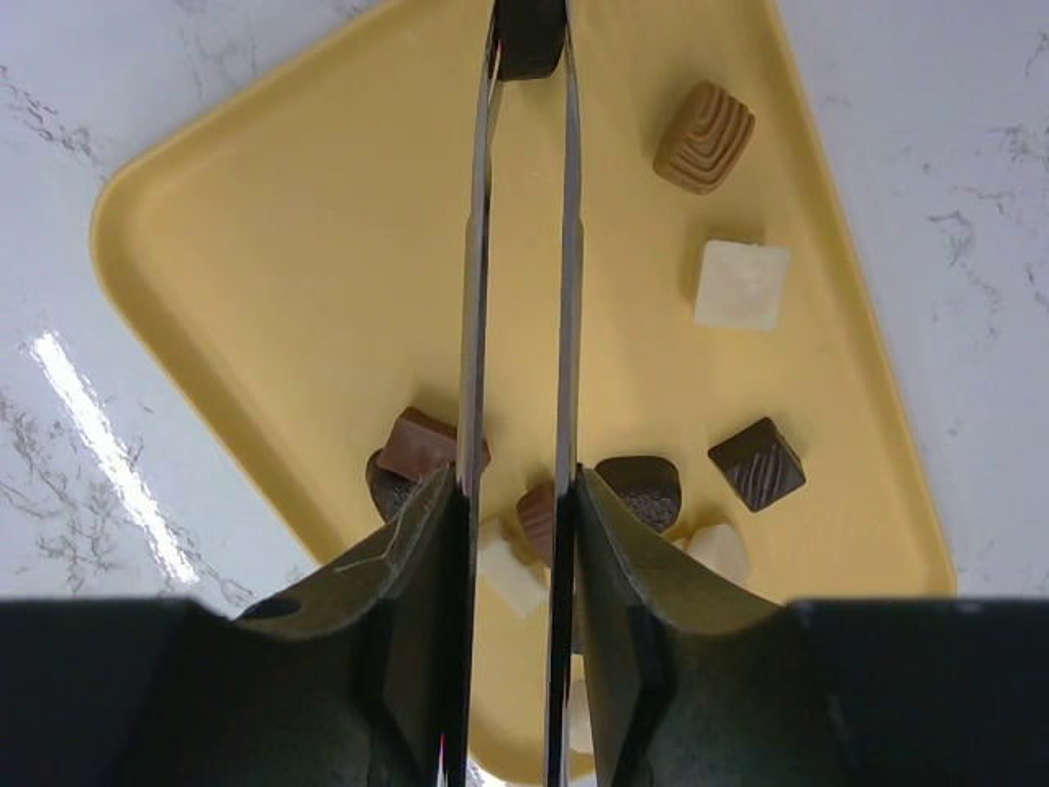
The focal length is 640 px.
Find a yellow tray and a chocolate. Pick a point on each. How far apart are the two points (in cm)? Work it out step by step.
Yellow tray: at (279, 246), depth ≈ 21.3 cm
Chocolate: at (756, 459), depth ≈ 23.0 cm
Difference in the image plane ≈ 18.1 cm
Depth difference = 23.0 - 21.3 = 1.7 cm
Straight-line distance = √(difference in the image plane² + depth difference²) = √(18.1² + 1.7²) = 18.2 cm
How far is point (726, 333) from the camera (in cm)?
22.6
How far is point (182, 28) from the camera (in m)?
0.190
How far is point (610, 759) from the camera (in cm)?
8.4
